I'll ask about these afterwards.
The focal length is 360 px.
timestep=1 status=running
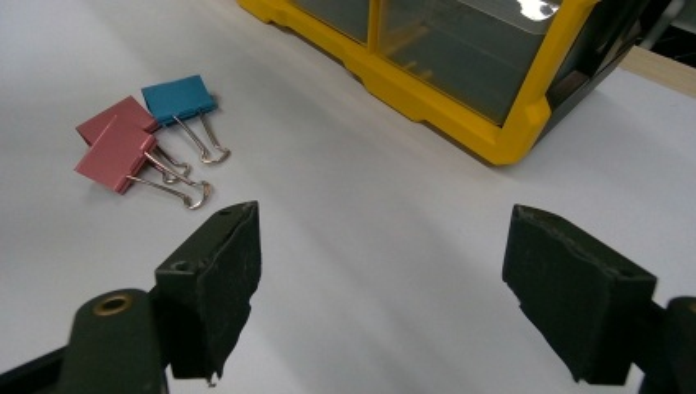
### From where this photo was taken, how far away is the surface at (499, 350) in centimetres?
16.9 centimeters

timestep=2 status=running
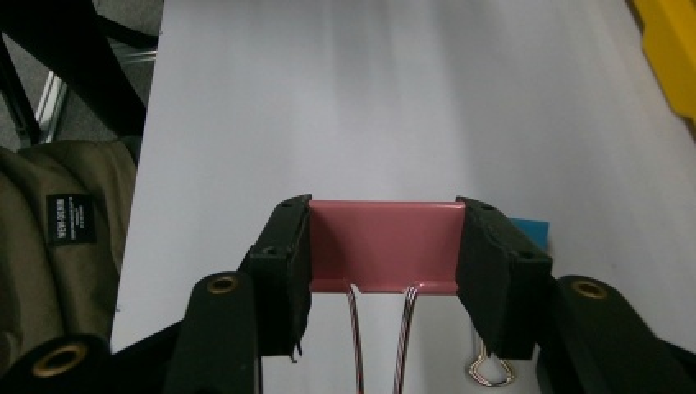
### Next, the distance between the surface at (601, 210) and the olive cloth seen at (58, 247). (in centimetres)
35.9 centimeters

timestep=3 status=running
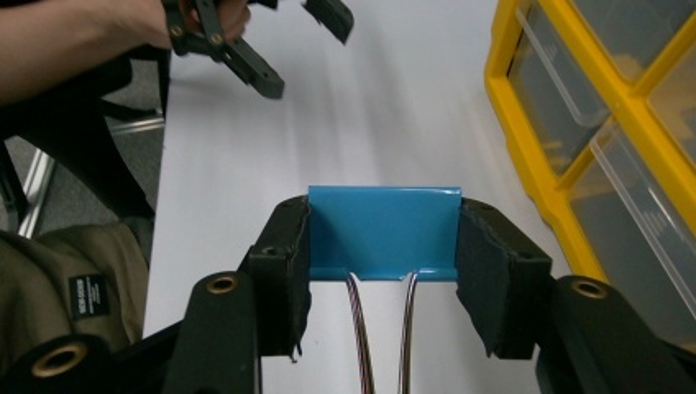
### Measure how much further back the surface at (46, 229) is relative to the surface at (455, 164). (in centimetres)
78.9 centimeters

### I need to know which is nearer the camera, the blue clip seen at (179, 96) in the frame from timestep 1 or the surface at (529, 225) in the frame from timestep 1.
the surface at (529, 225) in the frame from timestep 1

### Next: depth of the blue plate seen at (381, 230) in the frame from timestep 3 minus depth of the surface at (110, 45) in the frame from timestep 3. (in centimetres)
-21.9 centimeters

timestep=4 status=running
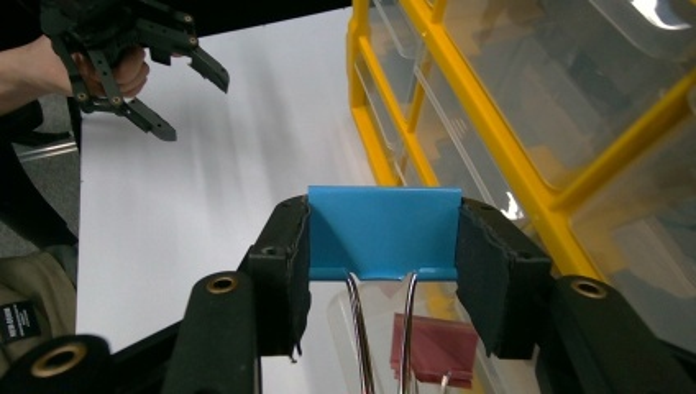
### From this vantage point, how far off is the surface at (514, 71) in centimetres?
15.5 centimeters

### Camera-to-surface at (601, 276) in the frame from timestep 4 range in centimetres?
12.9 centimeters

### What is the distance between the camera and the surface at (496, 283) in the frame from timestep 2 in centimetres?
6.6 centimeters

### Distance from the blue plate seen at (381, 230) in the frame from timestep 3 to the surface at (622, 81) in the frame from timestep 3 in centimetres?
18.3 centimeters

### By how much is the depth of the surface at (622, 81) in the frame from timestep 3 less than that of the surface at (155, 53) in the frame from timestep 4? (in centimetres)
13.9 centimeters

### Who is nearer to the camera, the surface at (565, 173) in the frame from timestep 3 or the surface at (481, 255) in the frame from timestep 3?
the surface at (481, 255) in the frame from timestep 3

